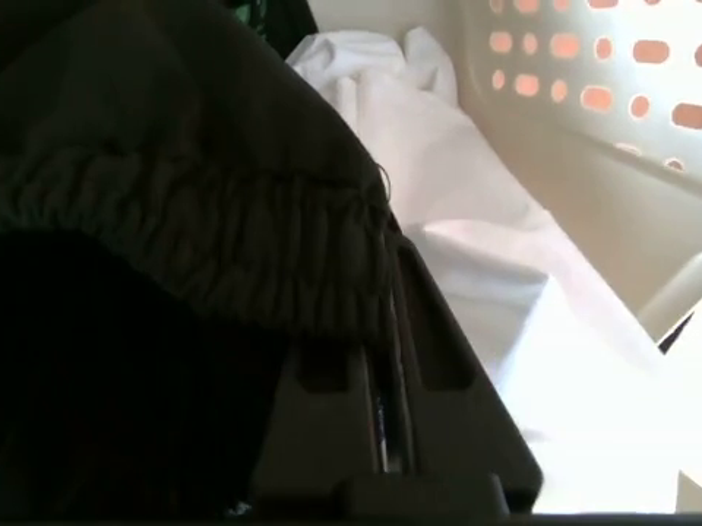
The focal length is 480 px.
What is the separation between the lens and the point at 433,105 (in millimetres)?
389

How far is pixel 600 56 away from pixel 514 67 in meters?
0.071

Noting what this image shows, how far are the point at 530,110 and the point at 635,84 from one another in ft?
0.270

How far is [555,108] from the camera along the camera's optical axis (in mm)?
362

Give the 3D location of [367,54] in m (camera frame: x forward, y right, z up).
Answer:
(0.395, 0.014, 0.174)

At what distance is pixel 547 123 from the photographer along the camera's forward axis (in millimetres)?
371

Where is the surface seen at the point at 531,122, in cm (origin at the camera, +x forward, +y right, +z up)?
(38.3, 14.4, 11.3)

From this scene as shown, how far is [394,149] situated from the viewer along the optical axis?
0.348 meters

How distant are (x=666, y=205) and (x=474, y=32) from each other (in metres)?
0.207

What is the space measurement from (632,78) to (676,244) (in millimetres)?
110

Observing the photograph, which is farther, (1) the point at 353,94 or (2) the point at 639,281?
(1) the point at 353,94

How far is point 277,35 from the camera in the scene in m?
0.369

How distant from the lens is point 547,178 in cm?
35.7

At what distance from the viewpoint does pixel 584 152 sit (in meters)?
0.346

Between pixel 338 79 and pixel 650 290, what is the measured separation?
0.258m

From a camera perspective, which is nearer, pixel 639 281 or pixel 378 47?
pixel 639 281

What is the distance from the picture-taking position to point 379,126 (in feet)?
1.164

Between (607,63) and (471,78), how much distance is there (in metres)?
0.118

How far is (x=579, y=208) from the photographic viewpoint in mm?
335

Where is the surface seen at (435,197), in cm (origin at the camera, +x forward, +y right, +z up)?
(30.7, 5.4, 4.2)

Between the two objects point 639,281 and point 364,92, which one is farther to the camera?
point 364,92
